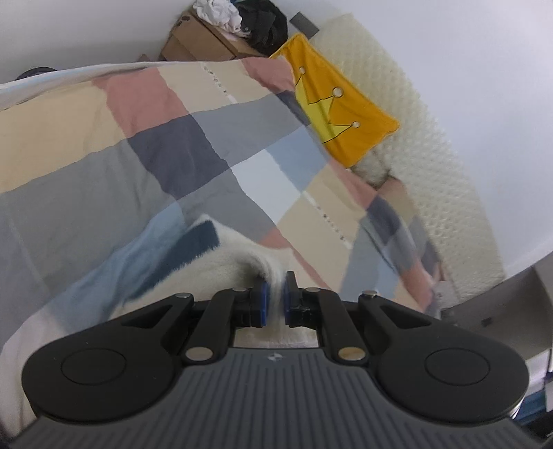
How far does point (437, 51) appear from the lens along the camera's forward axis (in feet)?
3.019

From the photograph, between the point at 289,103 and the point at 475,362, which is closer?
the point at 475,362

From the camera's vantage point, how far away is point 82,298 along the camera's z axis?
242 millimetres

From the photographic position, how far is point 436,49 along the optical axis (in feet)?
3.009

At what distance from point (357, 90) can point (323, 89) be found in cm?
15.8

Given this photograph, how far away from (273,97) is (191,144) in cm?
49.1

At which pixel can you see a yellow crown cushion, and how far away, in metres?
[342, 114], 1.041 metres

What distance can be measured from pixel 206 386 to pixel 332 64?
1275 mm

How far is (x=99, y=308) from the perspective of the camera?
254 millimetres

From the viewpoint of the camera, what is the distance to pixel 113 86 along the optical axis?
16.16 inches

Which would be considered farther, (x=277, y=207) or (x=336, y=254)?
(x=336, y=254)

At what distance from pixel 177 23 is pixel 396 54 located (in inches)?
44.00

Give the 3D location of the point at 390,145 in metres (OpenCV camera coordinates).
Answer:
(0.556, -0.349, 1.142)

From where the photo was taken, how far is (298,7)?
43.36 inches

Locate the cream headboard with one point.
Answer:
[415, 138]

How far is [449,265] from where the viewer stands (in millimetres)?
1233

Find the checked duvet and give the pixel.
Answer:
(180,145)

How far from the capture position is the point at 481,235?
3.643 ft

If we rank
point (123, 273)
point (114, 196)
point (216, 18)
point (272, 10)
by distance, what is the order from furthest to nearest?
1. point (272, 10)
2. point (216, 18)
3. point (114, 196)
4. point (123, 273)

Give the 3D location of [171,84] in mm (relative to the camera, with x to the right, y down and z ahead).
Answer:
(-260, -325, 536)

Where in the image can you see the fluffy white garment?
(221, 266)
